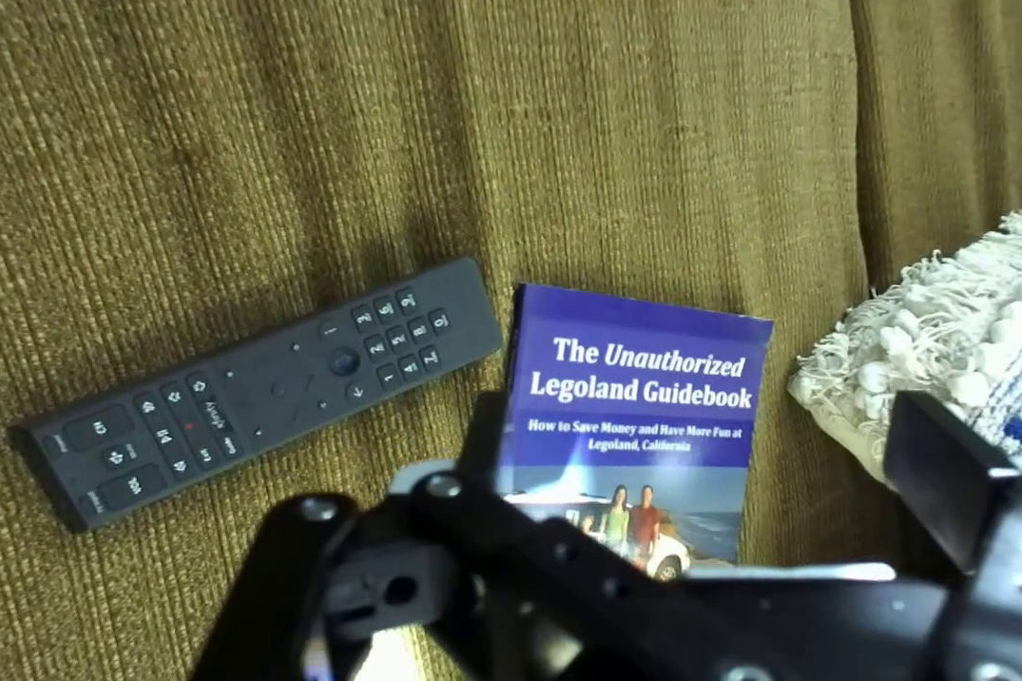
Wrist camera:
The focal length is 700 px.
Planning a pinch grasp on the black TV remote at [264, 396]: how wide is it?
0.043 metres
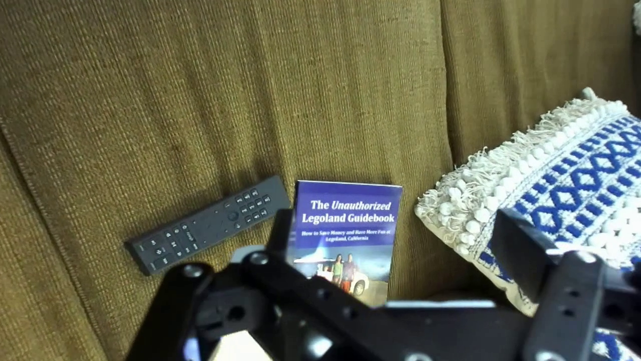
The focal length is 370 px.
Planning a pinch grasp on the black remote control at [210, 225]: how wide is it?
0.042 metres
